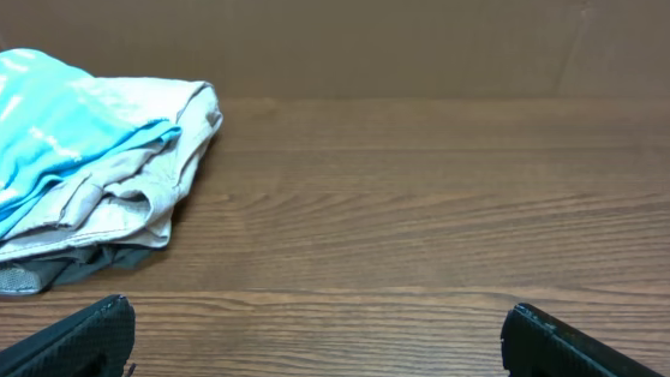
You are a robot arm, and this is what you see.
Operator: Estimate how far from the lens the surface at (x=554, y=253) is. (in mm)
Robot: 334
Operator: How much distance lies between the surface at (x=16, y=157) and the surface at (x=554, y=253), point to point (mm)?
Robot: 443
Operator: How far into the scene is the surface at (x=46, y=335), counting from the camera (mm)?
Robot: 69
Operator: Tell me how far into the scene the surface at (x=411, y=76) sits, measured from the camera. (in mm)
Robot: 591
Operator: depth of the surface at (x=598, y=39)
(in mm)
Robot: 567
